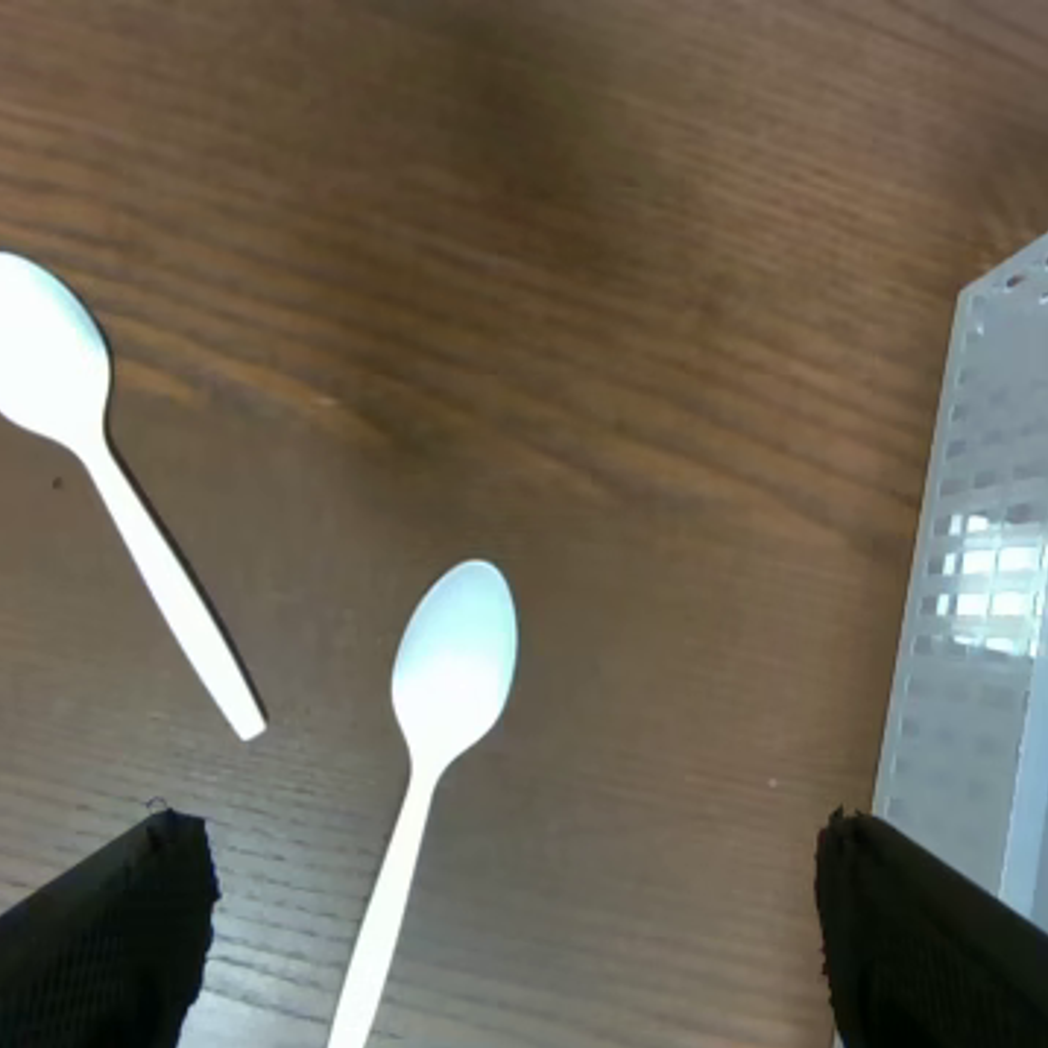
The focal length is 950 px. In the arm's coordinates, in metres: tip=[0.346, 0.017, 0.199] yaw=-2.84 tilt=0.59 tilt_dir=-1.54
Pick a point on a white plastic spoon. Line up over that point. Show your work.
White plastic spoon: pixel (455, 660)
Spot straight below the gripper: (382, 703)
Error right in the image ≈ 0.022 m
Error up in the image ≈ 0.014 m
Image right, in the arm's axes = (cos(yaw), sin(yaw)) = (cos(-2.84), sin(-2.84)) = (-0.955, -0.297)
Image up, in the arm's axes = (-sin(yaw), cos(yaw)) = (0.297, -0.955)
Move = error right × image right + error up × image up = 0.022 × (-0.955, -0.297) + 0.014 × (0.297, -0.955) = (-0.017, -0.020) m
New position = tip + move = (0.346, 0.017) + (-0.017, -0.020) = (0.329, -0.003) m
Distance to move = √((-0.017)² + (-0.020)²) = 0.026 m
Already lined up (within 0.02 m)? 0.026 ≥ 0.02, so no
